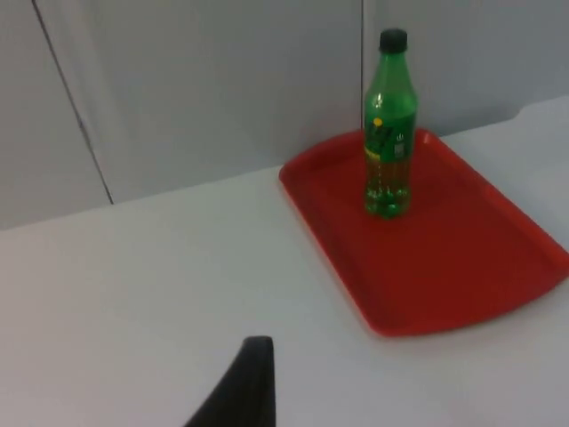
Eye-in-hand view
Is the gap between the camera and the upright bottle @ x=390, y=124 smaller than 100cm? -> Yep.
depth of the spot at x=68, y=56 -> Around 66.2cm.
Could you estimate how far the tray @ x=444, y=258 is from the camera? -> Around 66.6cm.
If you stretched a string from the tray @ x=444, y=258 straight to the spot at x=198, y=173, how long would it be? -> Around 37.6cm.
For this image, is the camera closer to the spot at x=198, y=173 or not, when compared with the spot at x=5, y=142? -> Nope.
